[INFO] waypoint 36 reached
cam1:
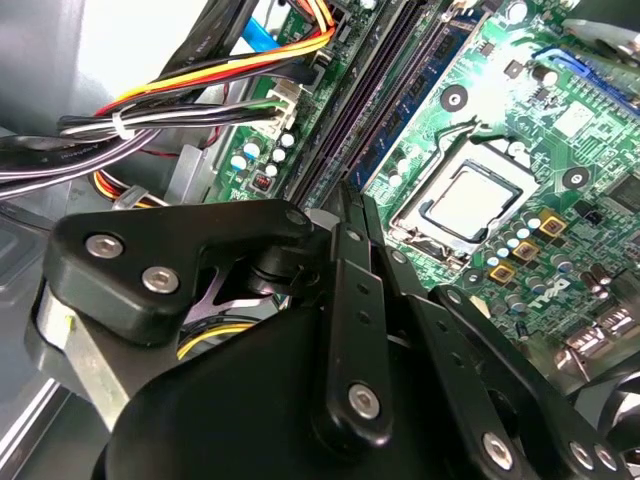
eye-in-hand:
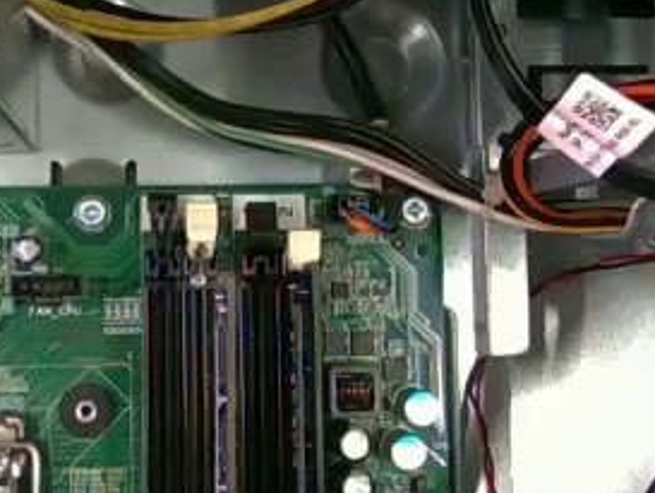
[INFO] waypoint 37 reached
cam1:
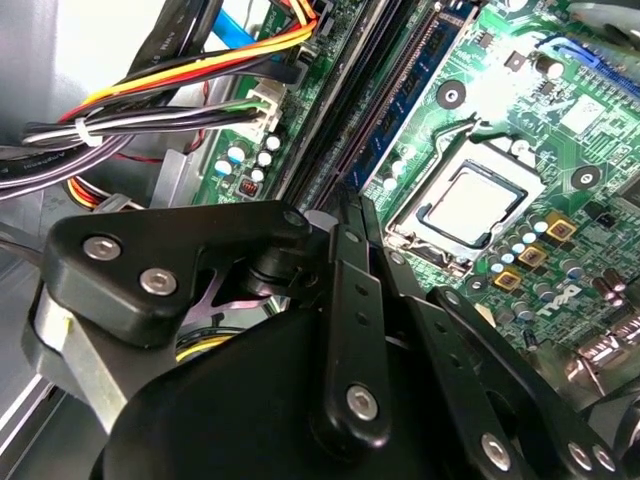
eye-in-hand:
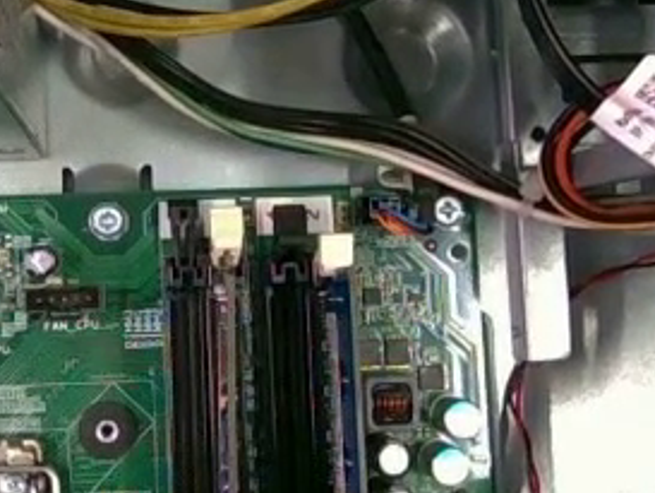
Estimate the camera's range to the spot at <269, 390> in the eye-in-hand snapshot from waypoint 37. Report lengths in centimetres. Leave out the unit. 19.3
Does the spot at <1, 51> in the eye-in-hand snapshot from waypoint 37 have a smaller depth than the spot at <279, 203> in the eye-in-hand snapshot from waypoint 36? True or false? True.
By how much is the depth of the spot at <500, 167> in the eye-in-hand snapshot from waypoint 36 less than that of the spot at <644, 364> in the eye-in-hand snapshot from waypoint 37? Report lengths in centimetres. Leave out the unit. 3.3
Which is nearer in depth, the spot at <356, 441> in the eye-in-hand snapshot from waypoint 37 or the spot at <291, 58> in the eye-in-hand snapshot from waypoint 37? spot at <356, 441> in the eye-in-hand snapshot from waypoint 37
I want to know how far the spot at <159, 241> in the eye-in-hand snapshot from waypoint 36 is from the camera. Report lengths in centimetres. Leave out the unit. 20.7
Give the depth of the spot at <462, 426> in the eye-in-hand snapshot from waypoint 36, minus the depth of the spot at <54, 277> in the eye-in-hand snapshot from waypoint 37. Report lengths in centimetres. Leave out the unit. 3.8
